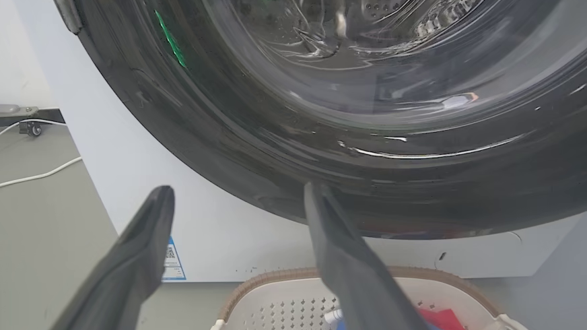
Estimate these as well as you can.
Of the white machine at x=143, y=159 and the point at x=108, y=48, which has the smaller depth?
Options: the point at x=108, y=48 | the white machine at x=143, y=159
Answer: the point at x=108, y=48
Please report the distance between the lens and the door at x=244, y=140.
Options: 0.309 meters | 0.592 meters
Answer: 0.309 meters
Please estimate how far the point at x=92, y=203 lies from the door at x=244, y=140.
Options: 0.263 meters | 0.560 meters | 0.384 meters | 0.816 meters
Answer: 0.560 meters
how about the point at x=193, y=37, is it farther than 0.6 meters from the camera
Options: Yes | No
Answer: No
Depth to the point at x=209, y=113, please.
Options: 0.138 meters | 0.290 meters | 0.608 meters
Answer: 0.290 meters
In this photo, does the point at x=497, y=17 lie less than 0.1 meters from the point the shot was taken from?
Options: No | Yes
Answer: No
Determine the additional camera distance of the point at x=92, y=203 over the point at x=25, y=258.
Options: 0.117 meters | 0.072 meters
Answer: 0.117 meters
